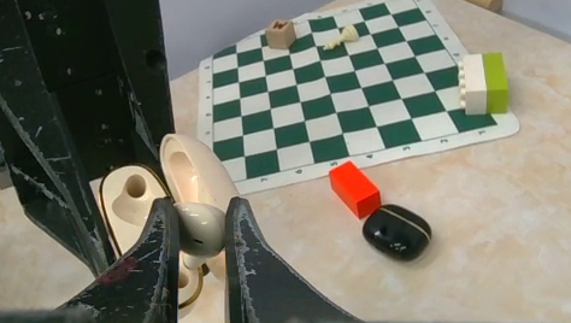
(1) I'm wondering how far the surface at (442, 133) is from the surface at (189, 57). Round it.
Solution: About 42 cm apart.
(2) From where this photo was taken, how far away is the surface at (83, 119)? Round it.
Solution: 21 cm, roughly.
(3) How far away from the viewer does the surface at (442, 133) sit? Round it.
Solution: Approximately 56 cm.
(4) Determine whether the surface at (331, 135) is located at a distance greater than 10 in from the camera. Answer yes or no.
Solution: Yes
